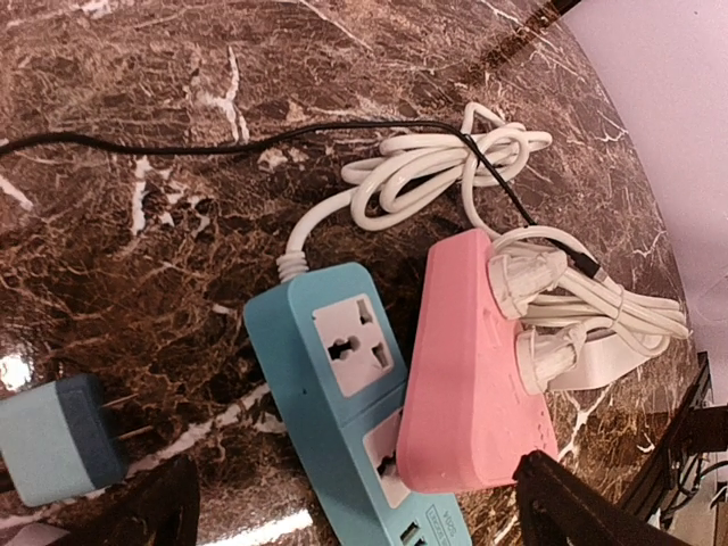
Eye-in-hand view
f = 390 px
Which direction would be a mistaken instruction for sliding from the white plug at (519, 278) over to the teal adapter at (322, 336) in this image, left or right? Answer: Right.
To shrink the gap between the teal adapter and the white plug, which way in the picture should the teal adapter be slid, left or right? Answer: Right.
